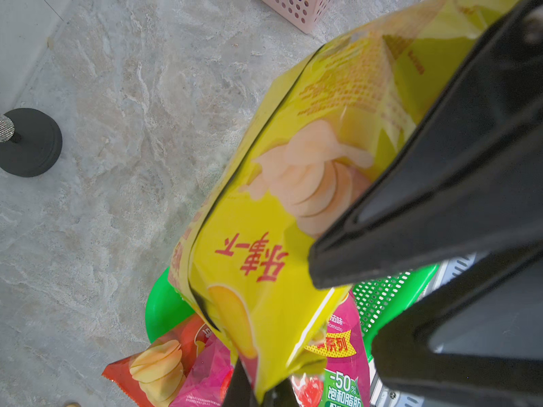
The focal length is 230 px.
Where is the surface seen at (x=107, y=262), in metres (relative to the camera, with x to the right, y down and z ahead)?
(-0.273, 0.091, 0.365)

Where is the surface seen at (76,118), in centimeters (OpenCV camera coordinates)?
(-34.0, -13.9, 38.9)

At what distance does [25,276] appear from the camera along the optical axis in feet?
1.153

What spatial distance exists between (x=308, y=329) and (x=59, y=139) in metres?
0.508

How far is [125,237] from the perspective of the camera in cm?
37.2

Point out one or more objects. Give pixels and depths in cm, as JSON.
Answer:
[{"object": "magenta tomato bag", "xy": [209, 372], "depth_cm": 18.5}, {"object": "red-orange bag", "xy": [155, 369], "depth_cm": 20.4}, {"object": "green basket", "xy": [165, 309], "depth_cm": 28.6}]

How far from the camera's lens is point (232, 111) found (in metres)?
0.415

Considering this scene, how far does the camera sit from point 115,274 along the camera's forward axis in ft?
1.194

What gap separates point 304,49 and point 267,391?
0.503 meters

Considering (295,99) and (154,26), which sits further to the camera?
(154,26)

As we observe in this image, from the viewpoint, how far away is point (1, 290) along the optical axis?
1.136 ft

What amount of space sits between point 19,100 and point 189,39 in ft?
1.024

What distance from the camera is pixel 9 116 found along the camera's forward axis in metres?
0.361

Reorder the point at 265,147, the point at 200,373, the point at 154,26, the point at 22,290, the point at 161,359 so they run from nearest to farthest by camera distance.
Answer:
the point at 265,147
the point at 200,373
the point at 161,359
the point at 22,290
the point at 154,26

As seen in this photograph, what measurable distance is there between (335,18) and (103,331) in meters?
0.669

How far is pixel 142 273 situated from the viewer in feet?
1.207

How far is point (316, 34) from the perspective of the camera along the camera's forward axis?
1.472ft

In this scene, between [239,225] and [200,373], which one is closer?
[239,225]
